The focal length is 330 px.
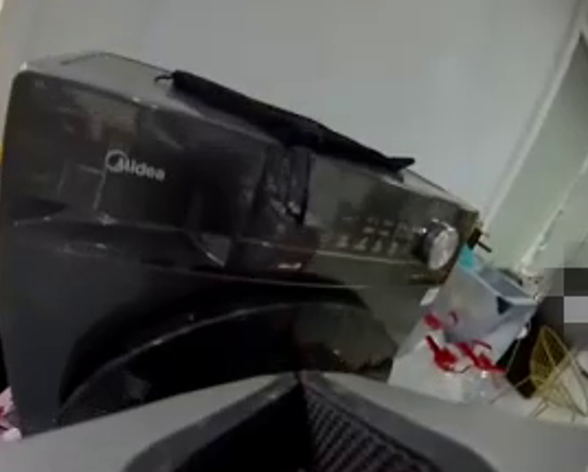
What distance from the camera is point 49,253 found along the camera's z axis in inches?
9.35

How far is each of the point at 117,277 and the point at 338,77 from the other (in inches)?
39.09

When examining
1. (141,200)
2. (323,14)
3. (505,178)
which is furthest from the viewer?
(505,178)

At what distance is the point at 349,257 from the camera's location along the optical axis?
36.6cm

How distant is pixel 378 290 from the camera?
42.8 centimetres

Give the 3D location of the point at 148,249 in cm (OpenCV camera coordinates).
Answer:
(-12.5, 1.2, 26.8)

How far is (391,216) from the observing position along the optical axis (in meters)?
0.364

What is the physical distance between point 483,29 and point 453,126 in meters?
0.449

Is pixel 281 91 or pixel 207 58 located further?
pixel 281 91

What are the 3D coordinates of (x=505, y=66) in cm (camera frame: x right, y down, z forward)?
(102.1, -79.8, 131.7)

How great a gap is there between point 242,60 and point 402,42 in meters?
0.594

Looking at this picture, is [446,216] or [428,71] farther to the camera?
[428,71]

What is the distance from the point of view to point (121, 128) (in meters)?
0.216

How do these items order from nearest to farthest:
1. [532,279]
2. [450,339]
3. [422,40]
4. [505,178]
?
1. [422,40]
2. [450,339]
3. [505,178]
4. [532,279]

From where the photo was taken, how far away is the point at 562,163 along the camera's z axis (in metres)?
2.325

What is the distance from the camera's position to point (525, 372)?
1958mm

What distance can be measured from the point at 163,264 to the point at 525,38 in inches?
74.87

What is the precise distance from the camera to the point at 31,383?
29.6 centimetres

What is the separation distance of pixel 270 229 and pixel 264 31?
819 millimetres

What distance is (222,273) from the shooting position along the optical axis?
309 mm

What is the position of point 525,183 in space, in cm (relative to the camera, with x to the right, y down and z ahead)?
(170.3, -37.0, 213.3)

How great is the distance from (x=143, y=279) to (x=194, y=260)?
50mm

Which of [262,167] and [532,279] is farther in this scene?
[532,279]
